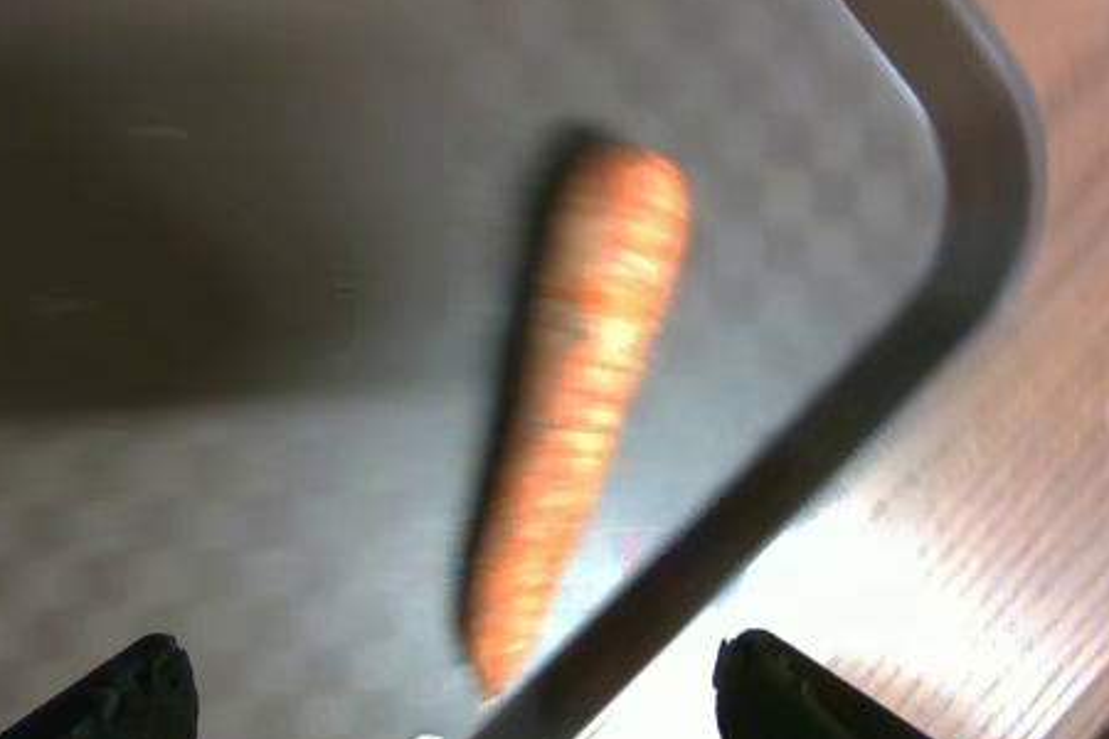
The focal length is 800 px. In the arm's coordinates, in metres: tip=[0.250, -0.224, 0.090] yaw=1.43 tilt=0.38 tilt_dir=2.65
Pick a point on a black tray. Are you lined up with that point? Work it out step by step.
Black tray: at (89, 242)
Spot straight below the gripper: (391, 492)
Gap right in the picture ≈ -0.066 m
Gap up in the picture ≈ 0.056 m
Picture right, in the arm's axes = (cos(yaw), sin(yaw)) = (cos(1.43), sin(1.43)) = (0.140, 0.990)
Picture up, in the arm's axes = (-sin(yaw), cos(yaw)) = (-0.990, 0.140)
Move = gap right * picture right + gap up * picture up = -0.066 * (0.140, 0.990) + 0.056 * (-0.990, 0.140) = (-0.065, -0.058) m
Target = tip + move = (0.250, -0.224) + (-0.065, -0.058) = (0.185, -0.282) m
Length of the move = sqrt((-0.065)^2 + (-0.058)^2) = 0.087 m
Lined up (within 0.02 m)? 0.087 >= 0.02, so no
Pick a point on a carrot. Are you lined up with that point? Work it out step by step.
Carrot: at (622, 218)
Spot straight below the gripper: (391, 492)
Gap right in the picture ≈ 0.045 m
Gap up in the picture ≈ 0.062 m
Picture right, in the arm's axes = (cos(yaw), sin(yaw)) = (cos(1.43), sin(1.43)) = (0.140, 0.990)
Picture up, in the arm's axes = (-sin(yaw), cos(yaw)) = (-0.990, 0.140)
Move = gap right * picture right + gap up * picture up = 0.045 * (0.140, 0.990) + 0.062 * (-0.990, 0.140) = (-0.055, 0.053) m
Target = tip + move = (0.250, -0.224) + (-0.055, 0.053) = (0.195, -0.171) m
Length of the move = sqrt((-0.055)^2 + 0.053^2) = 0.076 m
Lined up (within 0.02 m)? 0.076 >= 0.02, so no
